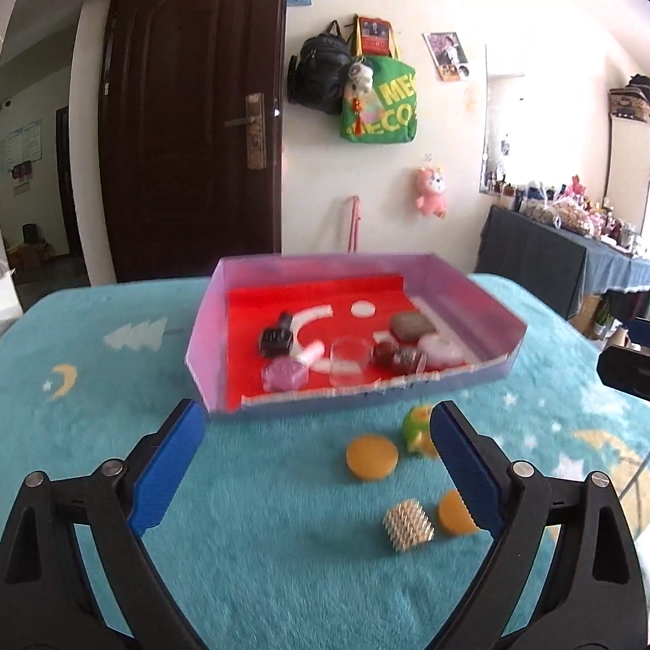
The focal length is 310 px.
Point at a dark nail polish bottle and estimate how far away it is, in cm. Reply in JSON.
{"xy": [274, 339], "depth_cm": 32.2}
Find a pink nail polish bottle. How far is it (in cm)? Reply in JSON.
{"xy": [288, 373], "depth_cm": 26.8}
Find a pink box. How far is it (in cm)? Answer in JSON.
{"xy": [463, 312], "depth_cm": 37.6}
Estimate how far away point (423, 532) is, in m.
0.144
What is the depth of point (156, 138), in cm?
89.1
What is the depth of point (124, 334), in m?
0.355
